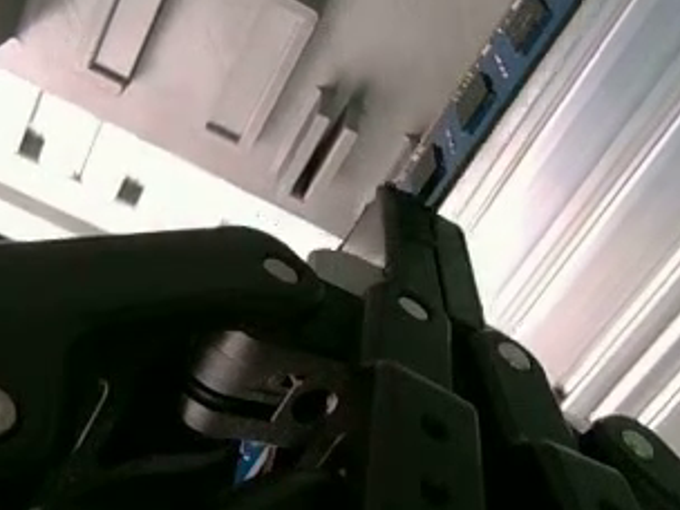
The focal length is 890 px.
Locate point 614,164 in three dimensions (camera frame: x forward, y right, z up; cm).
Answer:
(32.8, 10.1, 3.3)

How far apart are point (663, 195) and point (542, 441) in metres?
0.246

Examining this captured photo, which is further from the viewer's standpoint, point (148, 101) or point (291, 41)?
point (148, 101)

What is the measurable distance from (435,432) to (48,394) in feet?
0.137

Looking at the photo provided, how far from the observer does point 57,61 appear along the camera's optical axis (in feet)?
1.031

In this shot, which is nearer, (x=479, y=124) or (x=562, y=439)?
(x=562, y=439)

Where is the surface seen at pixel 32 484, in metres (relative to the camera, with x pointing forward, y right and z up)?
(0.072, -0.025, -0.019)

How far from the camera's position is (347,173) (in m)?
0.330

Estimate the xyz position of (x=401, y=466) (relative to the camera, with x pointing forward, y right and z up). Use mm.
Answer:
(87, 6, -21)

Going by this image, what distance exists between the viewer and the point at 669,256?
34.6cm

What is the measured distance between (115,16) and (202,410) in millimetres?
216

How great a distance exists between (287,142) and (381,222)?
175 millimetres

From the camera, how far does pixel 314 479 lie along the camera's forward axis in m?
0.089

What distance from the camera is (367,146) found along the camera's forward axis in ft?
1.067

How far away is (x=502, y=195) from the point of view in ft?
1.104

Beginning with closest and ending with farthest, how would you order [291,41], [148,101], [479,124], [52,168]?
[479,124], [291,41], [148,101], [52,168]

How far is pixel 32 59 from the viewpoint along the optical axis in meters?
0.314

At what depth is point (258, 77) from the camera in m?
0.305

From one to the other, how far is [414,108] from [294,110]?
43 millimetres

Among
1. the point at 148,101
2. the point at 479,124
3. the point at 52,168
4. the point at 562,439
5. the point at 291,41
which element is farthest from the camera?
the point at 52,168

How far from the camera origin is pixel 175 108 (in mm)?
320

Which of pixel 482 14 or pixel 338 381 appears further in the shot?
pixel 482 14

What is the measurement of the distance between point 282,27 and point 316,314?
196 mm
